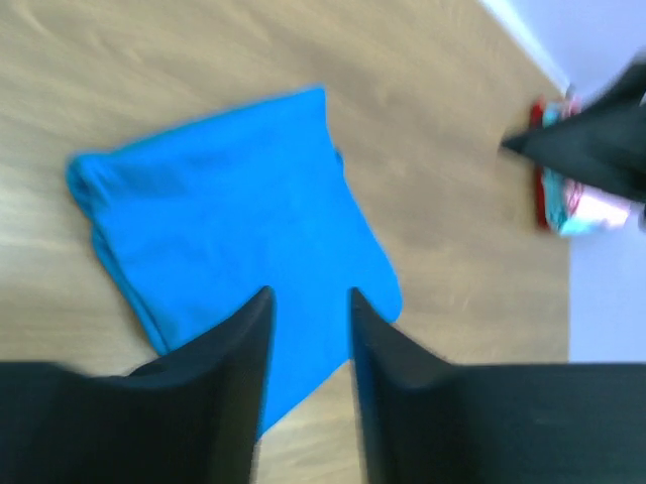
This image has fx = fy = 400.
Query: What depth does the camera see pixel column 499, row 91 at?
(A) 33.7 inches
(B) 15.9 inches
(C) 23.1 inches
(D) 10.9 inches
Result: (C) 23.1 inches
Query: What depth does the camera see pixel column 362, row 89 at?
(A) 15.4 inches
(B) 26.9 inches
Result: (A) 15.4 inches
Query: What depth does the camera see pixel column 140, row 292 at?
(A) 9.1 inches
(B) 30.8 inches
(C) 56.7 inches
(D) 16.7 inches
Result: (A) 9.1 inches
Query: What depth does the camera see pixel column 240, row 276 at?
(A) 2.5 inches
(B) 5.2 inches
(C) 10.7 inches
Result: (C) 10.7 inches
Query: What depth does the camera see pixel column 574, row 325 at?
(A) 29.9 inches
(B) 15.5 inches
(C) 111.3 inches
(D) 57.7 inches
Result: (A) 29.9 inches
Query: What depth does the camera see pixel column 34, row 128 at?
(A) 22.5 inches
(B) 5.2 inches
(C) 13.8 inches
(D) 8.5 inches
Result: (D) 8.5 inches
